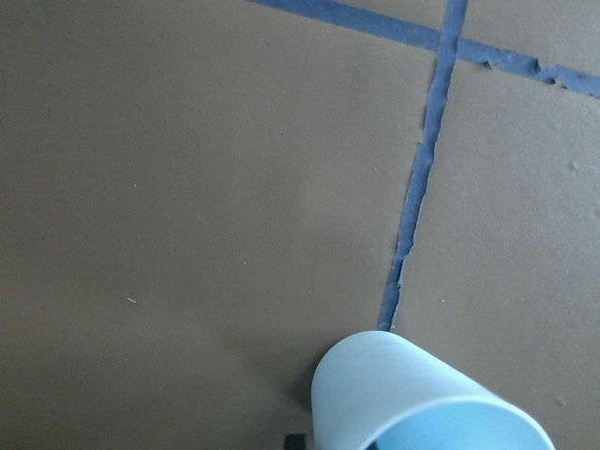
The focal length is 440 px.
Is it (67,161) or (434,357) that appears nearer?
(67,161)

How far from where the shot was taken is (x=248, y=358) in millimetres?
204

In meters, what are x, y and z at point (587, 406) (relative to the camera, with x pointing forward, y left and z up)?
(0.237, -0.157, -0.098)

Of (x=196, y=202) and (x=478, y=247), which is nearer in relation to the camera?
(x=196, y=202)

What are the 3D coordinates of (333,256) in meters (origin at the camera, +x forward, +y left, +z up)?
(0.206, -0.016, -0.014)

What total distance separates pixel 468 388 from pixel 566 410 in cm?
11.0

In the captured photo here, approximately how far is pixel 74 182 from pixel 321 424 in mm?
142

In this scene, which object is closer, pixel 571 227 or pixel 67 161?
pixel 67 161

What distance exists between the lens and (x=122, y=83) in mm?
185

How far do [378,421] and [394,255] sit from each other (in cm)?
9.2

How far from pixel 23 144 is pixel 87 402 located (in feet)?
0.380

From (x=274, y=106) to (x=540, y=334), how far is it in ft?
0.587

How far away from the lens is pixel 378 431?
0.131m

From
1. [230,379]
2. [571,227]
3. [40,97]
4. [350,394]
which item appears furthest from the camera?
[571,227]

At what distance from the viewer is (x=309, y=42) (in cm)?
19.5

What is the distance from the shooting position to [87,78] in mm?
183

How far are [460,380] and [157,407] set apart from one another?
134 millimetres

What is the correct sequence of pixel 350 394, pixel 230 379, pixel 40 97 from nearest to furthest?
pixel 350 394, pixel 40 97, pixel 230 379

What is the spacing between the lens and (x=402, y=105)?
0.204 metres

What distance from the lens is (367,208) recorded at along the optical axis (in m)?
0.207

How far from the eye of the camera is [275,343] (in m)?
0.206

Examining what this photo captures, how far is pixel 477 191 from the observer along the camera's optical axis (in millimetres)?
214

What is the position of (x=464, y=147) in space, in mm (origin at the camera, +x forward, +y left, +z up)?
(211, -79, 39)
